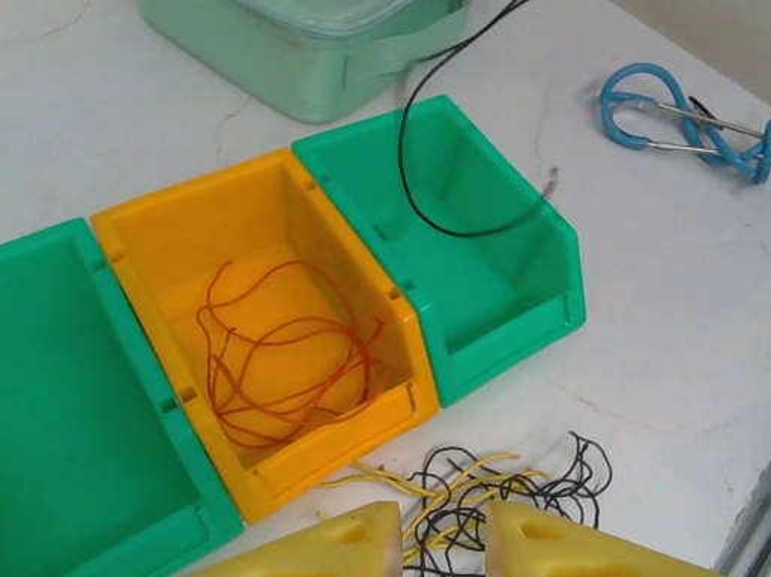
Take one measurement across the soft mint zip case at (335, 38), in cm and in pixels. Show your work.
Physical span ~ 25.1 cm
Opposite edges: (169, 38), (460, 38)
Span in pixels = 460 - 169 = 291 px
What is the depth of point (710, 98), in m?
0.601
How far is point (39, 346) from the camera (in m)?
0.341
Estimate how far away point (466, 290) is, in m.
0.420
